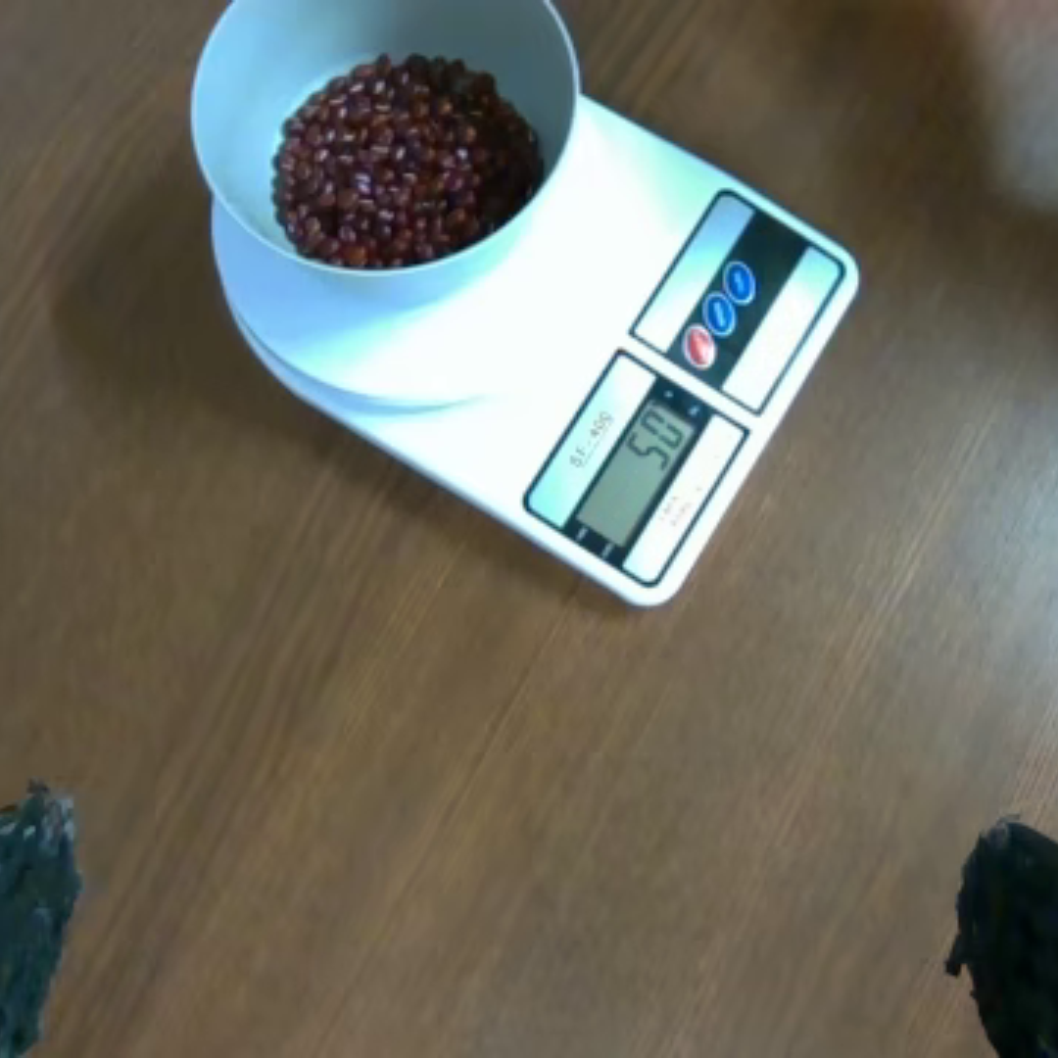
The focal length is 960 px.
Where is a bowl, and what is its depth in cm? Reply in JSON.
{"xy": [286, 45], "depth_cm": 32.0}
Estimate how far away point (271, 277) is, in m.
0.332
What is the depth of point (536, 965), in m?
0.323
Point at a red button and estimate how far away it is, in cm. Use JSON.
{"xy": [697, 342], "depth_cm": 34.4}
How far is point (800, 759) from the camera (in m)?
0.333
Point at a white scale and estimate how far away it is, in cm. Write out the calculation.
Pixel: (580, 392)
Opposite edges: (405, 464), (618, 118)
Span in pixels = √((618 - 405)² + (464 - 118)²) = 406 px
Real span ≈ 15.2 cm
Depth = focal length × real span / span in pixels = 960 × 15.2 / 406 = 35.9 cm
